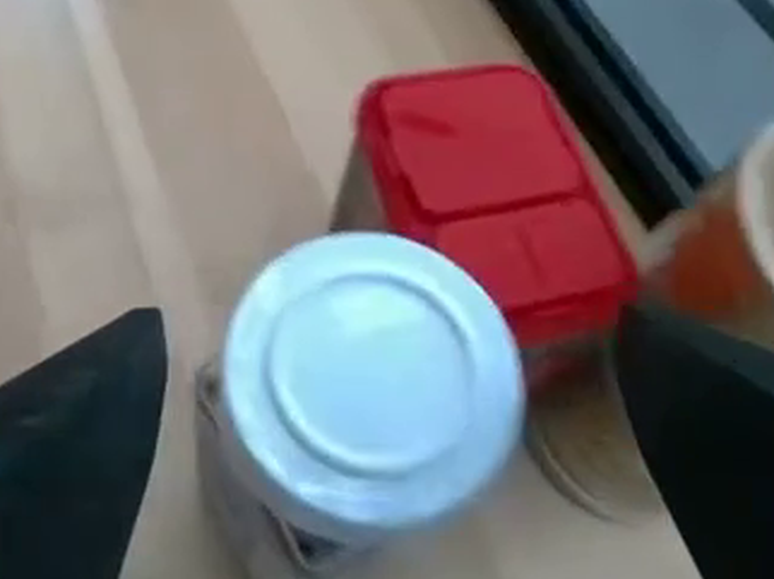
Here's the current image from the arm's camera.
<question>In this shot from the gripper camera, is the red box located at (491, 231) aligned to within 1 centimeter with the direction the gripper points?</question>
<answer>No</answer>
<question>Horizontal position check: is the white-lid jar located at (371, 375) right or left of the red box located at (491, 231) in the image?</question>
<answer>left</answer>
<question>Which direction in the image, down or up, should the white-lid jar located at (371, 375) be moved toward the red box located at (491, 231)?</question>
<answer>up</answer>
